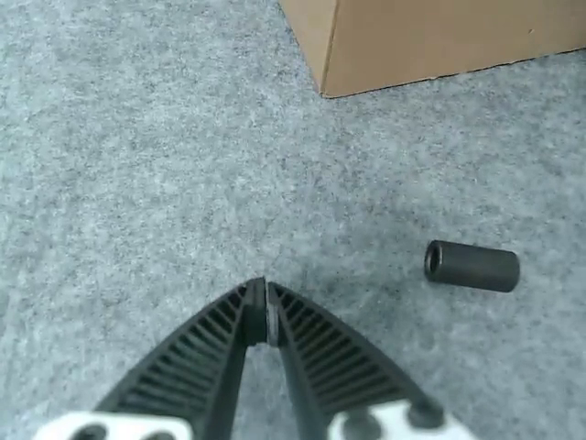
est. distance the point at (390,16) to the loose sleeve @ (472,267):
12cm
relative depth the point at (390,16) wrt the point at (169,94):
-3cm
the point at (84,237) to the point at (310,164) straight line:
11cm
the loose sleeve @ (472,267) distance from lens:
17cm
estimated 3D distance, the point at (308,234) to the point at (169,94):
11cm
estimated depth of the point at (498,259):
17cm
